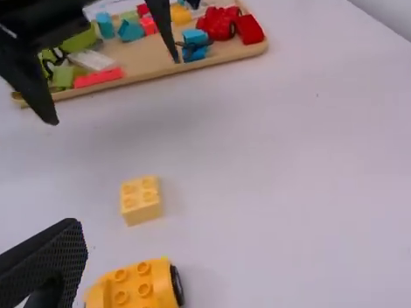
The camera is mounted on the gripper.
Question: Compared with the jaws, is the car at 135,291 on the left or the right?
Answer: Left, no doubt.

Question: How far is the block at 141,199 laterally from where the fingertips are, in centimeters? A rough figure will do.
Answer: Approximately 9 cm left.

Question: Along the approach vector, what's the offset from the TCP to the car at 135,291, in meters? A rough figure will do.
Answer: 0.08 m.

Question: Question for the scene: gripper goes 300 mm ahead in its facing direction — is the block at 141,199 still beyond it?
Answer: no

